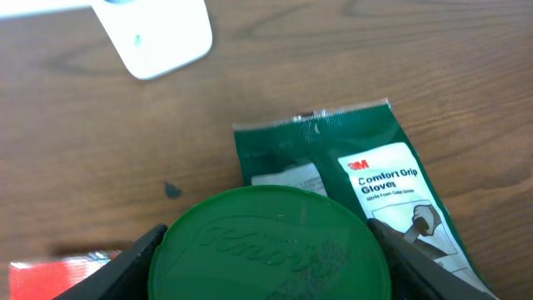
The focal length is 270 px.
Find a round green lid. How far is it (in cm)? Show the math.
Pixel: (267, 242)
Endpoints: (161, 242), (376, 242)
Apparent size = 376 - 161 = 215 px
Actual size ≈ 5.9 cm
Distance from the camera = focal length · actual size / apparent size = 270 · 5.9 / 215 = 7.4 cm
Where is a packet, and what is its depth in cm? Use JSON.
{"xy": [337, 153], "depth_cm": 21.1}
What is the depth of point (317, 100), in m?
0.254
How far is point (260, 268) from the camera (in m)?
0.067
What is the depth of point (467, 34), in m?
0.312
